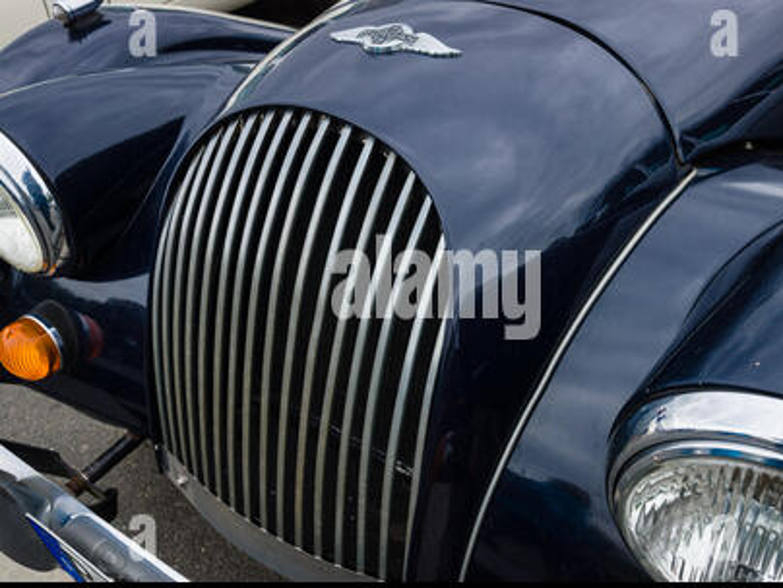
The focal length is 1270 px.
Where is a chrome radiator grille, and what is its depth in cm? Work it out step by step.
Pixel: (287, 342)
Edge pixels: (272, 109), (326, 559)
Span in the image = sqrt((326 - 272)^2 + (559 - 109)^2) = 453 px
Real span: about 48.7 cm
Depth = focal length * real span / span in the image = 1270 * 48.7 / 453 = 136.5 cm
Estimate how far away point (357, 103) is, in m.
1.32
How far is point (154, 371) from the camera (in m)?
1.55
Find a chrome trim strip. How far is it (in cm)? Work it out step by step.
Pixel: (320, 328)
Edge pixels: (316, 554), (367, 138)
Span in the image = sqrt((367 - 316)^2 + (554 - 138)^2) = 419 px
Real span: about 42.6 cm
Depth = focal length * real span / span in the image = 1270 * 42.6 / 419 = 129.1 cm
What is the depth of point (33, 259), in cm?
159.9
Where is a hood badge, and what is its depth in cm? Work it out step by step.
Pixel: (396, 41)
Edge pixels: (332, 33), (460, 51)
Span in the image = sqrt((460 - 332)^2 + (51 - 33)^2) = 129 px
Real span: about 14.2 cm
Depth = focal length * real span / span in the image = 1270 * 14.2 / 129 = 139.8 cm
